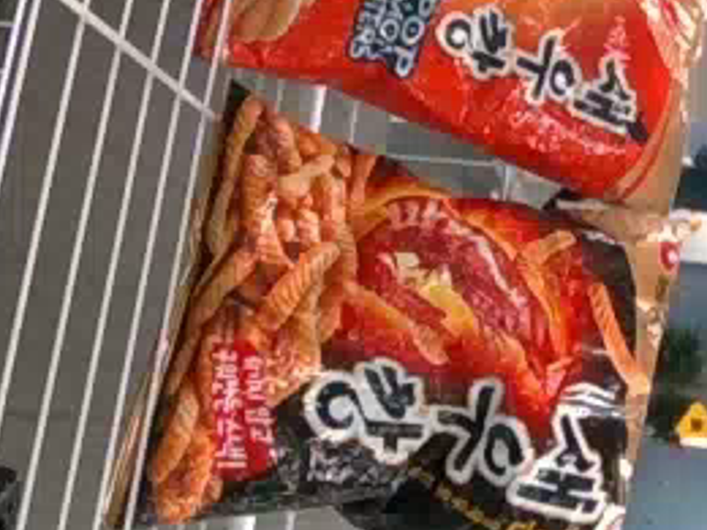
What's the camera depth reading for the black-and-orange snack bag at pixel [417, 362] (inches)? Return JSON.
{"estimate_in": 16.4}
what depth is the surface at [607, 159] at
Report lengths in inches. Return JSON.
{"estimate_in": 17.7}
Estimate depth: the surface at [256, 498]. Report lengths in inches. Return JSON.
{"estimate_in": 16.3}
